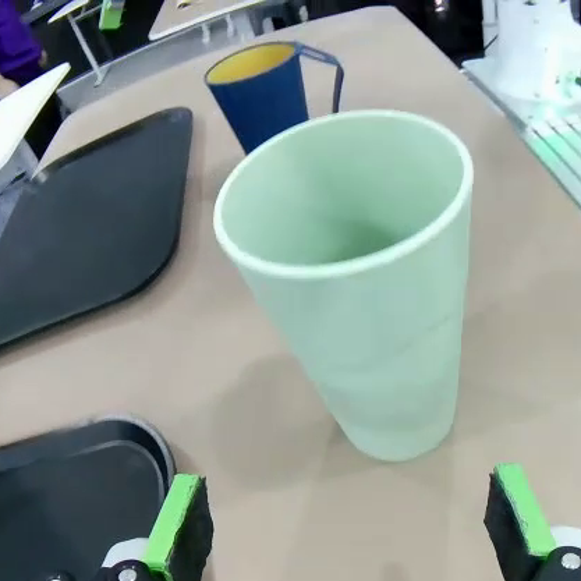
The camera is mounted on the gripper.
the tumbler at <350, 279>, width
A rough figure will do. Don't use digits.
Seven centimetres.
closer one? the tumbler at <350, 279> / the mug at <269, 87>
The tumbler.
